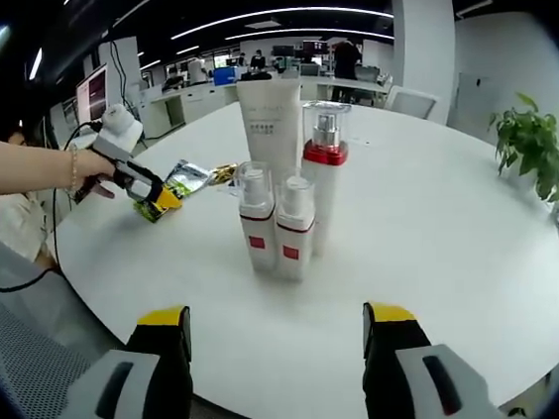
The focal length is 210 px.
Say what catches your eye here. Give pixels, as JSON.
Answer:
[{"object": "white pillar", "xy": [423, 32]}, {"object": "large round white table", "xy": [457, 274]}, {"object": "potted green plant", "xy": [532, 146]}]

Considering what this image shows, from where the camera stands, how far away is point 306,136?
18.1cm

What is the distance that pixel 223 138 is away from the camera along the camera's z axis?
0.603m

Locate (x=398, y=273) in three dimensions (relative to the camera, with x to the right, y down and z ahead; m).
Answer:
(0.144, 0.077, 0.215)

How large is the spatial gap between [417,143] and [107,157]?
2.579ft

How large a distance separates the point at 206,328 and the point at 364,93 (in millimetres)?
3593

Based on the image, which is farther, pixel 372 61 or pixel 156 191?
pixel 372 61

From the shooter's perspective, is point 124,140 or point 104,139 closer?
point 104,139

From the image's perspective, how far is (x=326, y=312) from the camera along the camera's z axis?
19.0cm

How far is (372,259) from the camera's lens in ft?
0.776

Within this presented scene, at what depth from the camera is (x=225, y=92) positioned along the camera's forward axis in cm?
234.8

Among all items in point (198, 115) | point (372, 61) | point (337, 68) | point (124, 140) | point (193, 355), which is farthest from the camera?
point (372, 61)

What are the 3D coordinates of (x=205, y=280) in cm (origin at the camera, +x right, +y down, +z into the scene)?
(-8.7, 8.3, 22.6)

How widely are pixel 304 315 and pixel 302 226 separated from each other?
0.096m

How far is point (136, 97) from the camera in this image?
2.686 m

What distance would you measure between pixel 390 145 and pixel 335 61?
4132 mm

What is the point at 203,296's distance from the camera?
0.684 feet

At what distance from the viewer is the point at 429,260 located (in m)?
0.223
